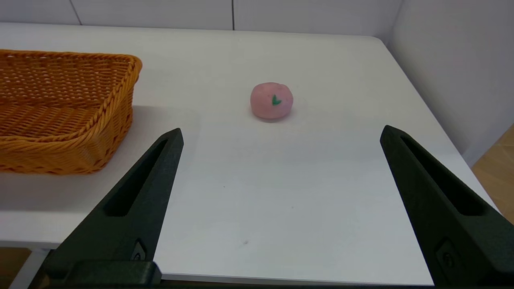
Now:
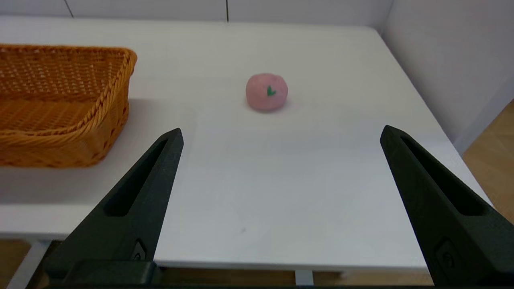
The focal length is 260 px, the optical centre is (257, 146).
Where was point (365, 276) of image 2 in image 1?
out of view
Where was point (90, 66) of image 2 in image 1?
[96, 73]
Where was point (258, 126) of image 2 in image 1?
[263, 135]
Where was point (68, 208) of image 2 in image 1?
[67, 216]
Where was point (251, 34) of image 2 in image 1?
[256, 43]
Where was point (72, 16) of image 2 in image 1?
[81, 24]
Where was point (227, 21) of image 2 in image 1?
[234, 30]
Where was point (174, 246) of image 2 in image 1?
[174, 258]
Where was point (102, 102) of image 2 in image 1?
[105, 108]
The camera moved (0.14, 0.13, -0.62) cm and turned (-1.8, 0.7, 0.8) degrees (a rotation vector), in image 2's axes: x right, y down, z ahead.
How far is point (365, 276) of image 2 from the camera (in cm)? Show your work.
Same point in image 1: out of view, so can't triangulate
Depth by eye ≈ 24.4 cm
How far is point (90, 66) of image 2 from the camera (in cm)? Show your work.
Same point in image 1: (96, 73)
Lens distortion: small
With the camera's turn undone = (96, 73) rotated by (1.8, -0.7, -0.8) degrees = (89, 66)
Parallax in x = 89 - 90 = -1 px, too small to triangulate
Depth by eye ≈ 36.8 cm
